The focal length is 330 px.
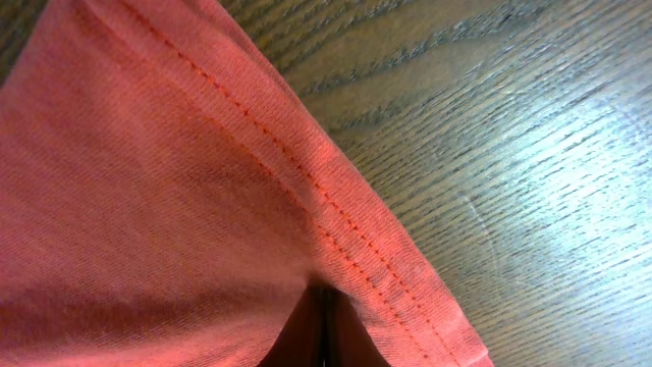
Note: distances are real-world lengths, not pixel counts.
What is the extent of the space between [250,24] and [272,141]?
25mm

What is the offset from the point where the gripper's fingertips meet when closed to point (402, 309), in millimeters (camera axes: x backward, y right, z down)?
(0, 23, 2)

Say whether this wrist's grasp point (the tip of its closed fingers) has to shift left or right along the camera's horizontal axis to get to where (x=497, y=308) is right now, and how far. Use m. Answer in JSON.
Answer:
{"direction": "right", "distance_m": 0.052}

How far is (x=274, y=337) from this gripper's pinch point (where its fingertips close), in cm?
2.1

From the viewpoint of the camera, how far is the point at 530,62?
0.071 metres

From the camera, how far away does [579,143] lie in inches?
3.05

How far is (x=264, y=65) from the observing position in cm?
7.3

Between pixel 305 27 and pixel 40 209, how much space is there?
0.273 ft

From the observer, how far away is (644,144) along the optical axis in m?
0.077

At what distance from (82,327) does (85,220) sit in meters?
0.038

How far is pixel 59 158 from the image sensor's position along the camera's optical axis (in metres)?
0.081

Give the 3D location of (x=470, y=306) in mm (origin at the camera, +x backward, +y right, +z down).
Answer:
(-98, 44, 37)

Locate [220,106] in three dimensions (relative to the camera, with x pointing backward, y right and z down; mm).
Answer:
(-76, -24, -17)

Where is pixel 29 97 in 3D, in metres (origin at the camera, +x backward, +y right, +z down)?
(-0.076, -0.068, -0.020)

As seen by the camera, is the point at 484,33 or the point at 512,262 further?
the point at 512,262

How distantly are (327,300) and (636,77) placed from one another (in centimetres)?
8.6

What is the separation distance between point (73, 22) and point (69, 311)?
0.270ft

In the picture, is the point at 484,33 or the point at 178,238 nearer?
the point at 484,33

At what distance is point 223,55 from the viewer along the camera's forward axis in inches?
2.84

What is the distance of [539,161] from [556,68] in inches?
0.84

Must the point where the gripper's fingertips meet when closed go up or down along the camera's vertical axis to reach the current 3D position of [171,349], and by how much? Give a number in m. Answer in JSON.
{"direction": "down", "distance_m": 0.018}

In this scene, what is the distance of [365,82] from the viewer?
0.242 feet

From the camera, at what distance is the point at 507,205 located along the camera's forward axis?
0.084m

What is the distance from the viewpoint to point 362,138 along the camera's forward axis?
0.079 meters
